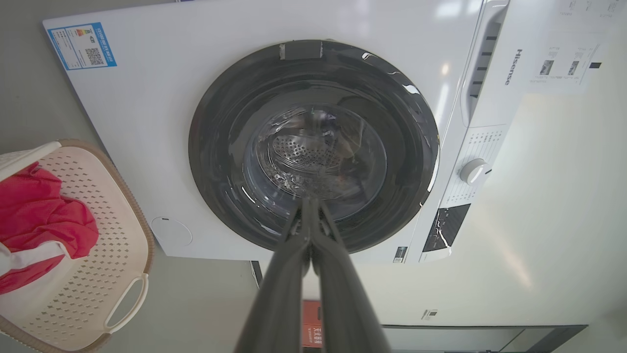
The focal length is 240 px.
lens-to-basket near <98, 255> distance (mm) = 462
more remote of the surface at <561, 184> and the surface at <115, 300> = surface at <561, 184>
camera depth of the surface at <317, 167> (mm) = 525
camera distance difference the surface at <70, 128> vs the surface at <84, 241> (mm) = 58
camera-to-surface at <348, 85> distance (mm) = 376
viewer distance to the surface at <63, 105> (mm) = 434
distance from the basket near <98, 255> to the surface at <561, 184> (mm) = 1214
